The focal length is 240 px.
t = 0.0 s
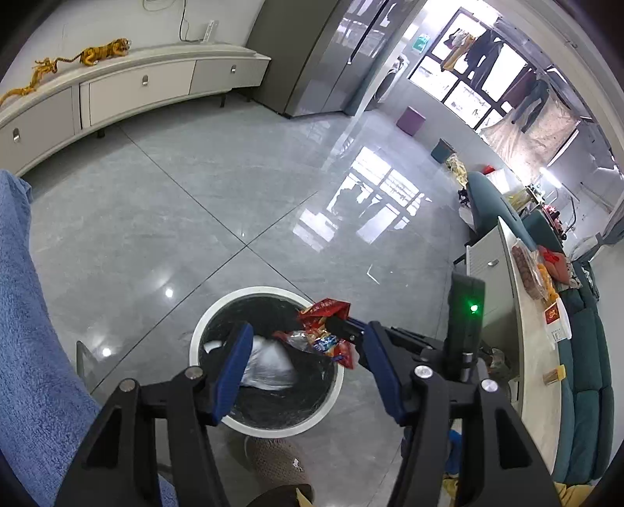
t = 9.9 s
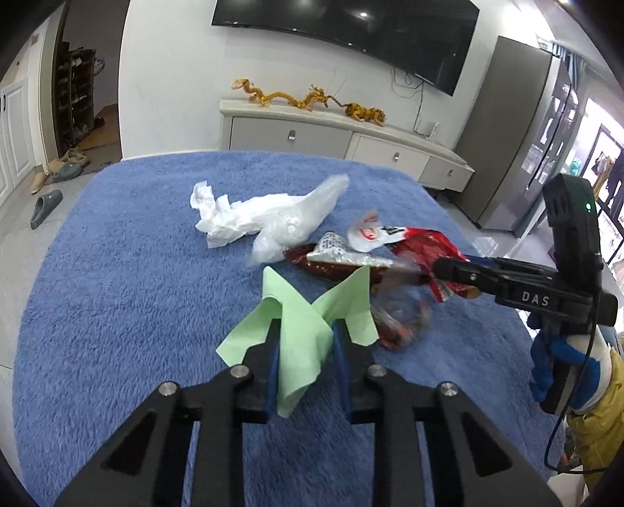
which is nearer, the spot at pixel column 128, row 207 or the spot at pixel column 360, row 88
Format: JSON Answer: {"value": "spot at pixel column 128, row 207"}
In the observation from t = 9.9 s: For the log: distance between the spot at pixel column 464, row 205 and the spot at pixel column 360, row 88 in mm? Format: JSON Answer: {"value_mm": 1281}
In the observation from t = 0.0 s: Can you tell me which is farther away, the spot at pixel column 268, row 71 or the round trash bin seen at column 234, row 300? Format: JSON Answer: {"value": "spot at pixel column 268, row 71"}
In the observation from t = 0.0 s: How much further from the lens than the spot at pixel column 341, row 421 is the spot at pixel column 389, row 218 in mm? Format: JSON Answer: {"value_mm": 672}
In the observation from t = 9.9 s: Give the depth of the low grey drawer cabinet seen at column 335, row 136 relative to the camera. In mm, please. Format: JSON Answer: {"value_mm": 1060}
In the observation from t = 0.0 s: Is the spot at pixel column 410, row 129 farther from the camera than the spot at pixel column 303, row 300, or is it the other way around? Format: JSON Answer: {"value": "spot at pixel column 410, row 129"}
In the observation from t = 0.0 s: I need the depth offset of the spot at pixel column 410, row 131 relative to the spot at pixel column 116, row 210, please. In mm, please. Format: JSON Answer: {"value_mm": 2222}
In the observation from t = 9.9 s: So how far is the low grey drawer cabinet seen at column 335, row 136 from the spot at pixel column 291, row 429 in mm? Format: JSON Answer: {"value_mm": 1192}
